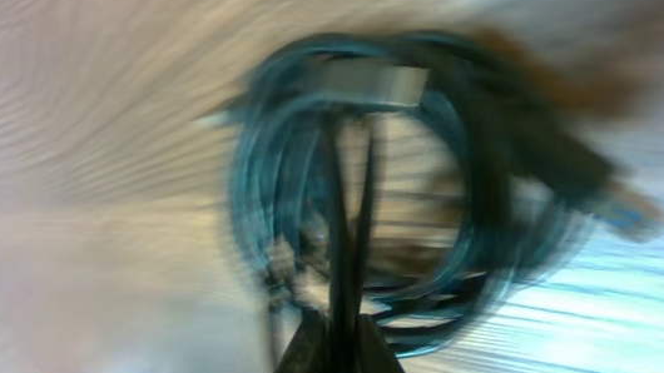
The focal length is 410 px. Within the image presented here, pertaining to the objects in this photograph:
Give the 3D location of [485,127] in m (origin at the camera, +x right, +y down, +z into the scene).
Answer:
(0.047, -0.018, 0.122)

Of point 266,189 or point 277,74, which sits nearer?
point 277,74

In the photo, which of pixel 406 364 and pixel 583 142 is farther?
pixel 406 364

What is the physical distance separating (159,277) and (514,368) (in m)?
0.209

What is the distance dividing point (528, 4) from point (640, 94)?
0.117 ft

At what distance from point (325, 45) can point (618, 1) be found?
85mm

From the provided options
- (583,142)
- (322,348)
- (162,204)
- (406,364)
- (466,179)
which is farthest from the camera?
(162,204)

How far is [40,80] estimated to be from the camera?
0.792ft

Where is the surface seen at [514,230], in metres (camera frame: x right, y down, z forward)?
(0.060, 0.015, 0.130)

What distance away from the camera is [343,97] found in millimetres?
145

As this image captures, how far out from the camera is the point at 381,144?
0.487ft

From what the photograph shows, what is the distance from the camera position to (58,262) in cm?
34.1

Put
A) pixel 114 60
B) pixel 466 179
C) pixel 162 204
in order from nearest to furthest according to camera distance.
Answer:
1. pixel 466 179
2. pixel 114 60
3. pixel 162 204

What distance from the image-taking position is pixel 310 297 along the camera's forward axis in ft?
0.620

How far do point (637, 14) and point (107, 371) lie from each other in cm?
46.1

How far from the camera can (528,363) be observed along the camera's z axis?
0.143 meters

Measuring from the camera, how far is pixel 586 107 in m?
0.103

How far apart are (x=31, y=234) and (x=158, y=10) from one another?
275mm

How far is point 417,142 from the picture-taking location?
0.458ft

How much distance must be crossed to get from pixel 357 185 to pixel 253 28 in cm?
6.9

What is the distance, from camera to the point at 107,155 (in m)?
0.235

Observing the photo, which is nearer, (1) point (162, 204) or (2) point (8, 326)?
(1) point (162, 204)

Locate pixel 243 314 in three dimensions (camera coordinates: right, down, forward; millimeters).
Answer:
(-49, 71, 228)
